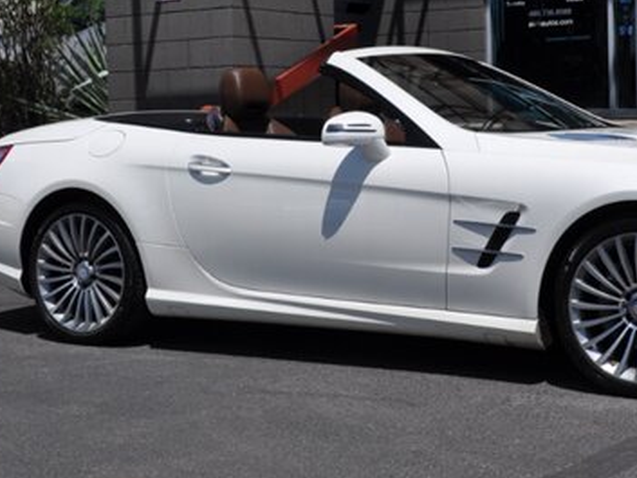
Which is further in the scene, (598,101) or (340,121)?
(598,101)

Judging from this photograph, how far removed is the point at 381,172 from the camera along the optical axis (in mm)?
5833

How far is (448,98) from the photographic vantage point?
20.1ft

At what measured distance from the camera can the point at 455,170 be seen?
5634 mm

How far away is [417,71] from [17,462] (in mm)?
2683

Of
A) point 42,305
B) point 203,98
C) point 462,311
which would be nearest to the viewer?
point 462,311

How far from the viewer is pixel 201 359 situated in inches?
255

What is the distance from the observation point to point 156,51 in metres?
11.9

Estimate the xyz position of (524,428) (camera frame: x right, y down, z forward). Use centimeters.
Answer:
(77, 71, 490)

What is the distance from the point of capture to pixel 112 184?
665cm

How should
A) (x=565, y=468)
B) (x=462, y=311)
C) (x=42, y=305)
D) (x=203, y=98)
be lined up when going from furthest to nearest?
(x=203, y=98) > (x=42, y=305) > (x=462, y=311) > (x=565, y=468)

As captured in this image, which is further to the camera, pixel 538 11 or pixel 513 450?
pixel 538 11

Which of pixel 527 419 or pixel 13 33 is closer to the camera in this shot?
pixel 527 419

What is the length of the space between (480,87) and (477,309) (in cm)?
135

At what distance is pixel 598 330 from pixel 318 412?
1173mm

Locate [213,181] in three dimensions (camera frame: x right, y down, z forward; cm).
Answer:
(-49, -28, 635)

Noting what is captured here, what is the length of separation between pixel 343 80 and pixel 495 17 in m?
7.57

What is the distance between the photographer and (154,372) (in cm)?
622

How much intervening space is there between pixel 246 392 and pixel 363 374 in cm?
57

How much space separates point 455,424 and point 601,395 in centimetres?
70

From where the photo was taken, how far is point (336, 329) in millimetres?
6312

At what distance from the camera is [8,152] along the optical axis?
7.18 m

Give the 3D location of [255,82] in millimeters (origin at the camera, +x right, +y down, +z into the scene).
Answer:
(-313, -784, 6628)
